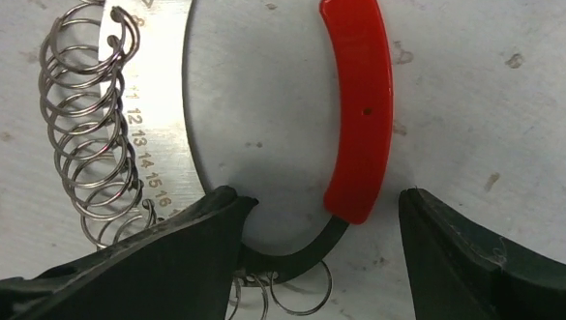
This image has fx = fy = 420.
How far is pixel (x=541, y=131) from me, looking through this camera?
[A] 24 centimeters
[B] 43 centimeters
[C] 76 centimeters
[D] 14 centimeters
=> D
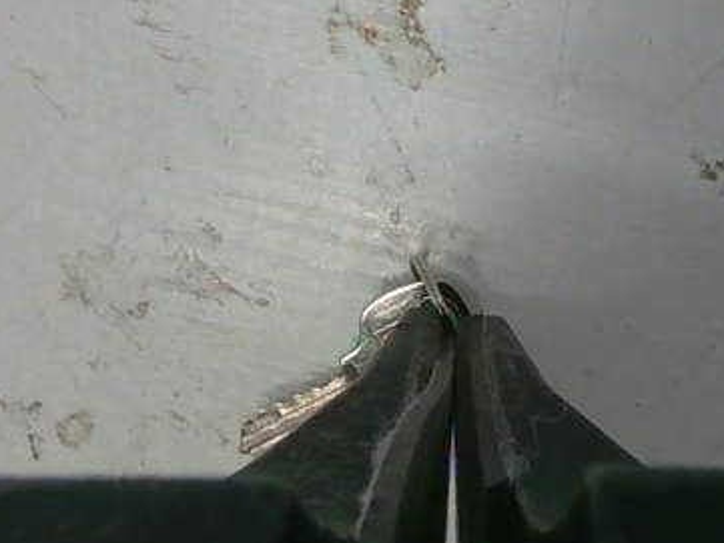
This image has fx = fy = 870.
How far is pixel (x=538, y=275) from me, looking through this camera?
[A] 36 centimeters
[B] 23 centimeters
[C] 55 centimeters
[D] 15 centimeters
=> D
